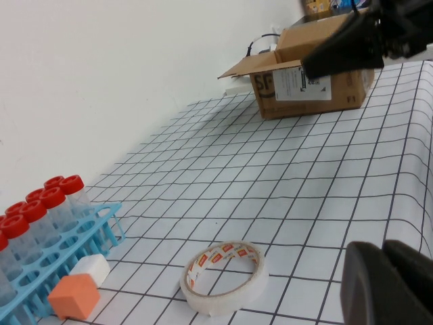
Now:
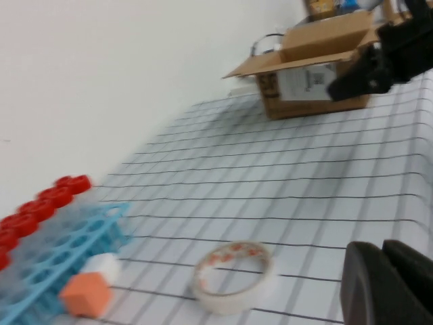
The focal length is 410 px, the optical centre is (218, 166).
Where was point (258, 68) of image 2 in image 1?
[253, 68]
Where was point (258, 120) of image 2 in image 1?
[253, 120]
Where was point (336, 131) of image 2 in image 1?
[330, 131]
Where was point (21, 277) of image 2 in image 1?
[9, 279]
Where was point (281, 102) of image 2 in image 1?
[276, 102]
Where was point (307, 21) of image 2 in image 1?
[303, 21]
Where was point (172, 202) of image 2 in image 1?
[164, 203]
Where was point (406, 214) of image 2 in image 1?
[399, 214]
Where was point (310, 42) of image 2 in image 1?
[305, 41]
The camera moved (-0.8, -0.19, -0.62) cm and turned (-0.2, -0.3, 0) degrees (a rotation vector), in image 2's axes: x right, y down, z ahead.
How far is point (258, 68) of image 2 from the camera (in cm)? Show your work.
In image 1: (253, 68)
Lens distortion: small
Without the rotation = (253, 68) rotated by (0.2, 0.3, 0) degrees = (255, 66)
Shift in x = 255 - 258 = -3 px, too small to triangulate
Depth ≈ 82.6 cm
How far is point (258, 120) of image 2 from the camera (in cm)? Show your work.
In image 1: (253, 120)
Lens distortion: small
Without the rotation = (253, 120) rotated by (0.2, 0.3, 0) degrees = (255, 119)
Shift in x = 255 - 258 = -3 px, too small to triangulate
Depth ≈ 88.9 cm
